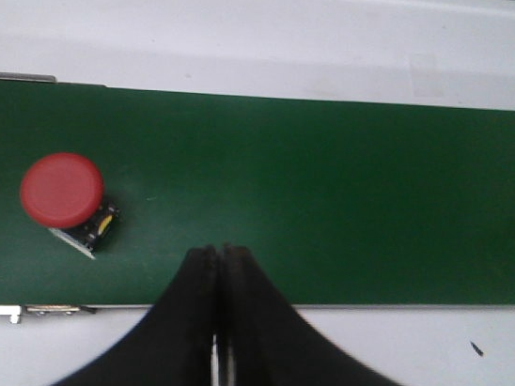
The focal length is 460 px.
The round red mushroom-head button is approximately 4.1 cm in width.
